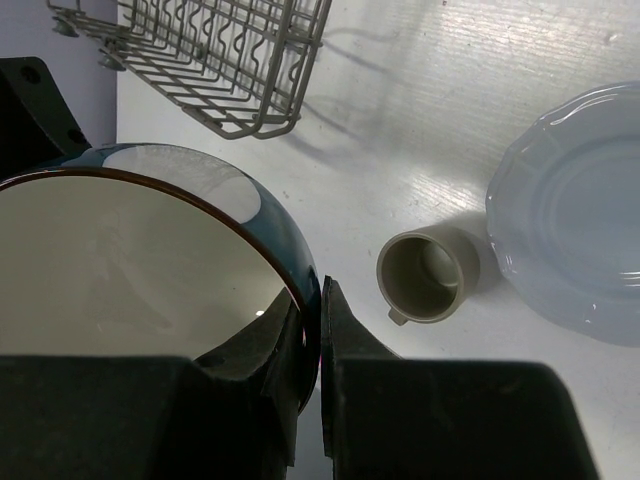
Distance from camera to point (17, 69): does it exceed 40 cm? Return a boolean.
False
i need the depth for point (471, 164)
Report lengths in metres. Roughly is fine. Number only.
0.29
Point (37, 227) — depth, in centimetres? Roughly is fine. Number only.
12
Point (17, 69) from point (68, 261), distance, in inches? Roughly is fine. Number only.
4
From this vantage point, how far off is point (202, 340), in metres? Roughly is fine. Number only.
0.16
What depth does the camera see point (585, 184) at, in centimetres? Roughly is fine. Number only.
24
